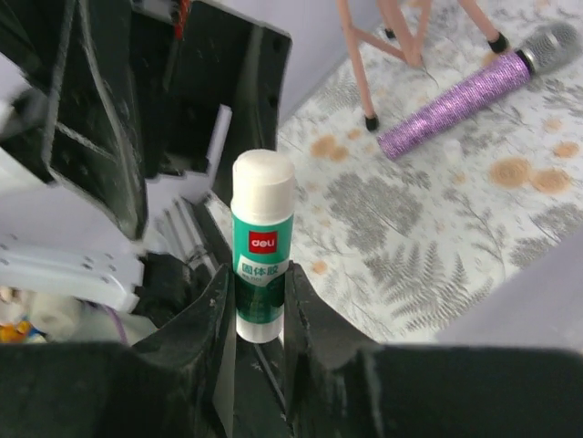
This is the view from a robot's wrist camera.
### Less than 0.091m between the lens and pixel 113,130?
no

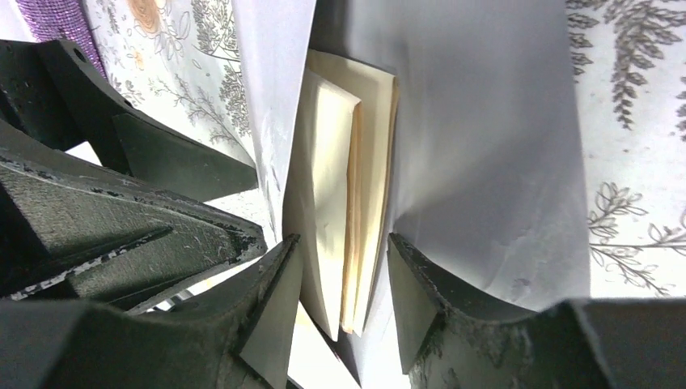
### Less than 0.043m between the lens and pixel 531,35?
no

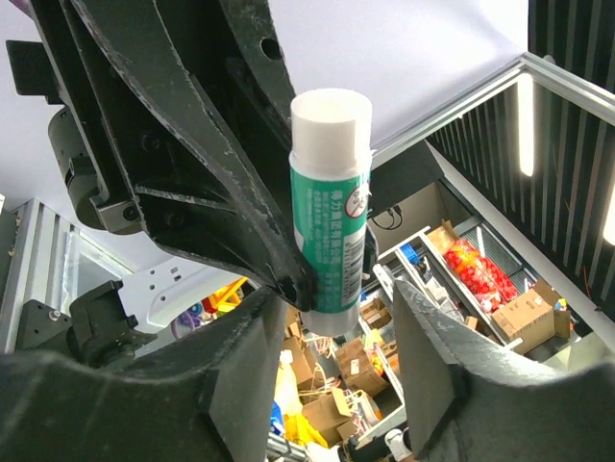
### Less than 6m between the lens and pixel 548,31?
yes

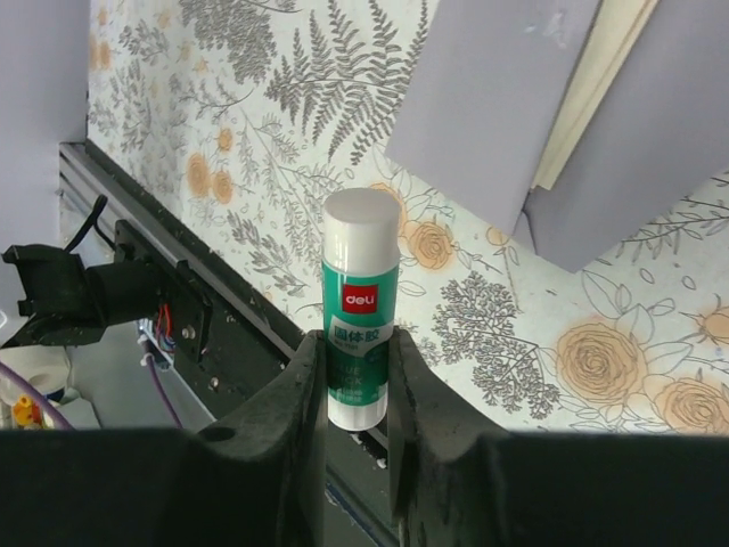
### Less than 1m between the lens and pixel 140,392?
yes

